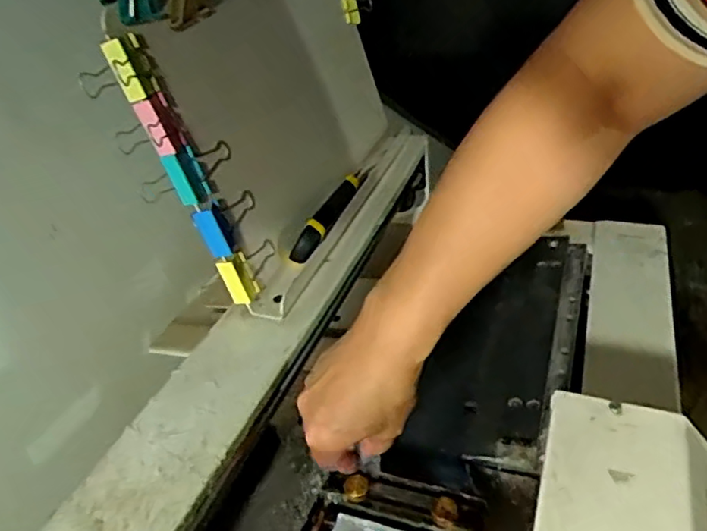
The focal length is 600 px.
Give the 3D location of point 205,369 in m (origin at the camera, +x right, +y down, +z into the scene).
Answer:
(-0.112, 0.078, 0.458)

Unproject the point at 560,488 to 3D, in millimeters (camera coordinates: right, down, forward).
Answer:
(113, 122, 330)

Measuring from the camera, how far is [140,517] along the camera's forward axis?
35.7cm

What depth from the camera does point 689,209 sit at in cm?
184.9

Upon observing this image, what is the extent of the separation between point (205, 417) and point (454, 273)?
202 mm

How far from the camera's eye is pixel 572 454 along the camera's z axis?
349mm

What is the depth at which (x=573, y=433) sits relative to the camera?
36.2 centimetres

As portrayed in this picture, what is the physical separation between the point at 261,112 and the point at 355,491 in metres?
0.38

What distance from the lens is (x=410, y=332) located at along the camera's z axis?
0.36 metres

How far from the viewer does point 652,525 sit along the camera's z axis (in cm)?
31.0

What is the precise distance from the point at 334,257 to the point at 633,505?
0.33 meters

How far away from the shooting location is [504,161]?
0.33 metres

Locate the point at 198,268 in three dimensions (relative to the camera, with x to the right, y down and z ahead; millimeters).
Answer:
(-233, 4, 906)

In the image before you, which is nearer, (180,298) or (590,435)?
(590,435)

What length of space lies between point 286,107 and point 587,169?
15.70 inches

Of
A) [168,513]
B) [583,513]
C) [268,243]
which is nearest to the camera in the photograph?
[583,513]

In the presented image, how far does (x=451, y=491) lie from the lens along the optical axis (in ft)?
1.52

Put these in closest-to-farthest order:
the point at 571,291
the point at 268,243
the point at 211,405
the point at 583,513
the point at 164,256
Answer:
the point at 583,513 → the point at 211,405 → the point at 268,243 → the point at 571,291 → the point at 164,256

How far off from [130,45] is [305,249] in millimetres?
216

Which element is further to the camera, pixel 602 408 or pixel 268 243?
pixel 268 243

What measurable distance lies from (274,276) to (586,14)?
32.6 cm

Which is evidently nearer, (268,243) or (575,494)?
(575,494)

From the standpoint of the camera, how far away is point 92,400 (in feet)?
2.77
